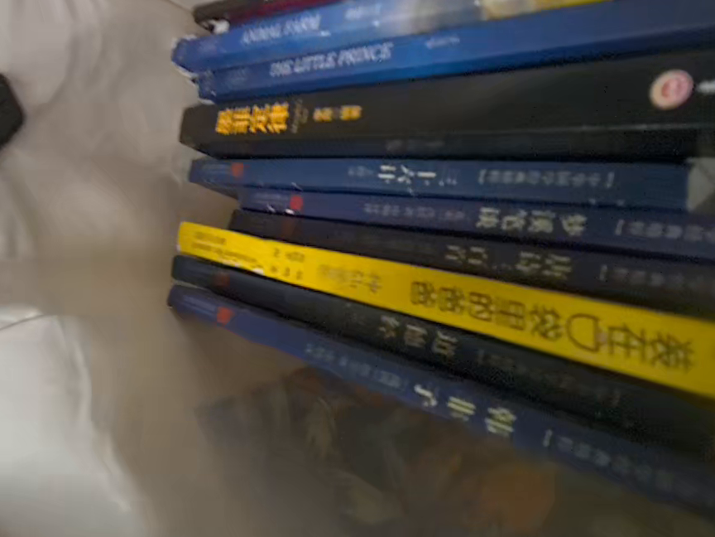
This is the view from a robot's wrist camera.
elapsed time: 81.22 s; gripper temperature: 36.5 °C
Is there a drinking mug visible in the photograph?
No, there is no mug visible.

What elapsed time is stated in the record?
The stated elapsed time is 81.22 s.

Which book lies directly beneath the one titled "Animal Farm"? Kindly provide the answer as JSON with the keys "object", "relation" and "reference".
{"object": "The Little Prince", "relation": "directly under", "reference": "Animal Farm"}

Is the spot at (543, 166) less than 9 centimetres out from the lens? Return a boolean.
false

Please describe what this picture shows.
The picture shows a somewhat blurred view of a stack of books, mostly dark or blue with one bright yellow spine, beside a pale, wrinkled surface.

